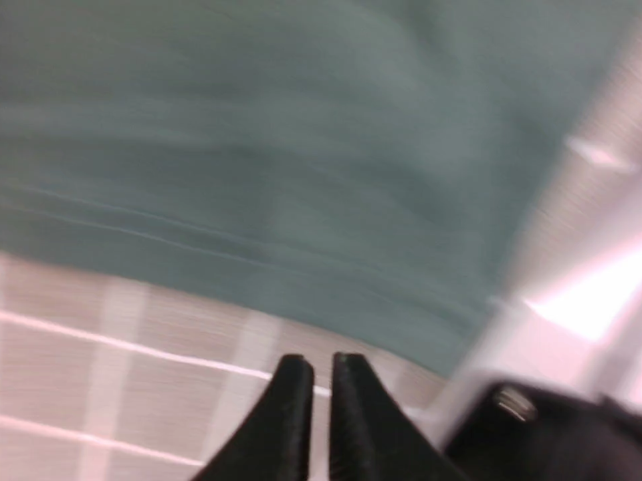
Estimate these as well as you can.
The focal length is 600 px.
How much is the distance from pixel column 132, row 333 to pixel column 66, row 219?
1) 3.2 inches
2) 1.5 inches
2
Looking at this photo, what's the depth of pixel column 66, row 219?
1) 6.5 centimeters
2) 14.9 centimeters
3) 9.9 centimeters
2
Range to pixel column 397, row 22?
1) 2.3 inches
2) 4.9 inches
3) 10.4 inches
2
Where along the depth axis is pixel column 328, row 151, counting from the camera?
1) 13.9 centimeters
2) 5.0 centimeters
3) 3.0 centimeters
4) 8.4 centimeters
1
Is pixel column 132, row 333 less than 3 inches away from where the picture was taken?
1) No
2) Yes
1
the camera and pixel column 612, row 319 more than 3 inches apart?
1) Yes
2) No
1
